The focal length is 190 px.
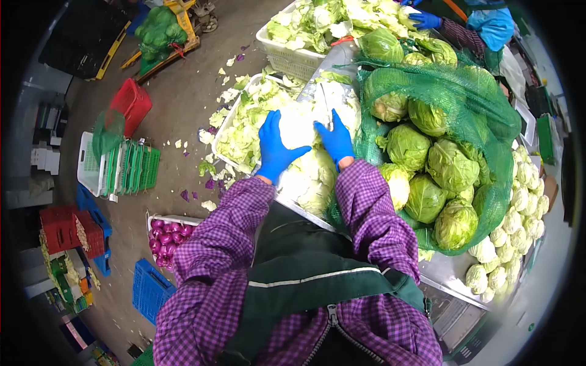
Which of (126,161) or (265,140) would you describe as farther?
(126,161)

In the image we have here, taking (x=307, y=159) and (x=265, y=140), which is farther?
(x=307, y=159)

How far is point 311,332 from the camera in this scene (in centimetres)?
13.8

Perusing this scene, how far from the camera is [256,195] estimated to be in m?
0.398

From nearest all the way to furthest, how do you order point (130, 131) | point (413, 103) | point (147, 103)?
point (413, 103)
point (147, 103)
point (130, 131)

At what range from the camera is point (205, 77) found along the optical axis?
137.3cm

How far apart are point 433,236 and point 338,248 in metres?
0.311

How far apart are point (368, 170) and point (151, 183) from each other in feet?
5.719

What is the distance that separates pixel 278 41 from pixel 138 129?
1.707 metres

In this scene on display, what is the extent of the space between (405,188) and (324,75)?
1.444ft

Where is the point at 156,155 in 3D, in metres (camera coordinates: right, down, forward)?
(-1.201, -0.224, 1.356)

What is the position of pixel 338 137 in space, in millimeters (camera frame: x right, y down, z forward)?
(114, -103, 426)

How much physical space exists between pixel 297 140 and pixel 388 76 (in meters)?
0.312

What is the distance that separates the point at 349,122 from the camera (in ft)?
1.771

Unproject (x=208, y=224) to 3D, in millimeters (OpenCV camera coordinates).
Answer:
(-166, 89, 349)

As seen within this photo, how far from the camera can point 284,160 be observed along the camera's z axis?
1.493 ft

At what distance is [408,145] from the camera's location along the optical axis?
16.42 inches

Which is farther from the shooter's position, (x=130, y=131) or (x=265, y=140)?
(x=130, y=131)

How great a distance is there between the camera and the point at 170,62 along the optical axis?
52.42 inches

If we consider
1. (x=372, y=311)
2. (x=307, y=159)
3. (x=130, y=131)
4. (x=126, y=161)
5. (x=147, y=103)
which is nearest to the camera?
(x=372, y=311)

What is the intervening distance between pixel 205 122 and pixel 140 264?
5.409 feet

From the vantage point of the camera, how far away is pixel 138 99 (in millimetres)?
1127

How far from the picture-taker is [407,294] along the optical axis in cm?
17.6
